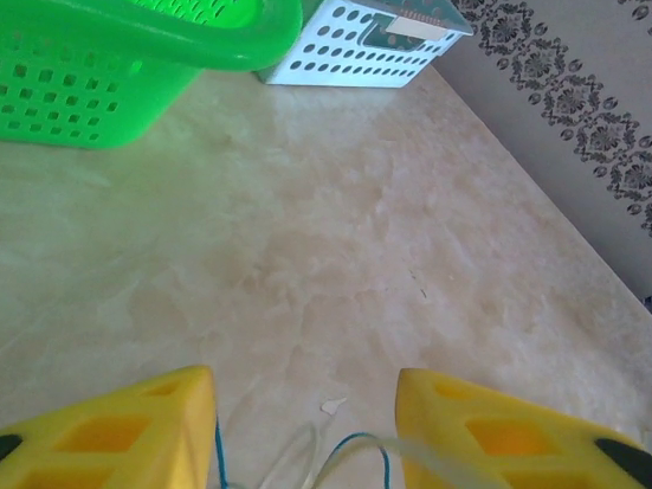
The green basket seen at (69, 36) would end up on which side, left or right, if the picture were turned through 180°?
right

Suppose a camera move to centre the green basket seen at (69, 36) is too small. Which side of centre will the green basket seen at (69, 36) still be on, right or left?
left

